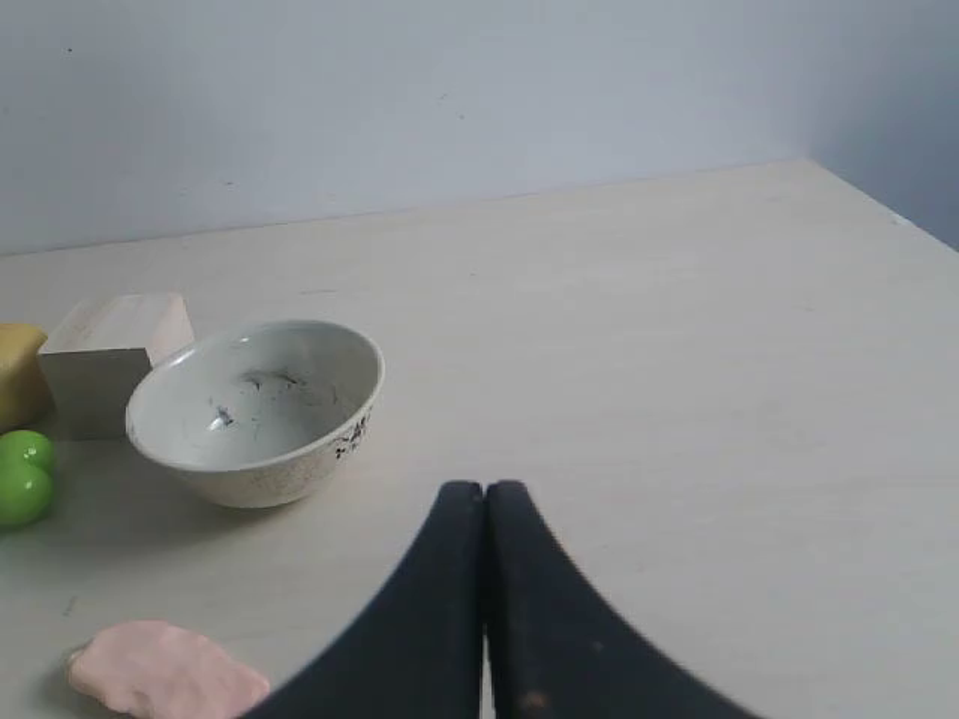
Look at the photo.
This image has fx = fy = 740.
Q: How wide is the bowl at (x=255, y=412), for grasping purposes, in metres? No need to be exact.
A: 0.12
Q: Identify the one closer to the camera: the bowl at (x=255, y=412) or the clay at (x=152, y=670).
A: clay
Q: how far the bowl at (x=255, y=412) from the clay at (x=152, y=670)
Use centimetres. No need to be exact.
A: 16
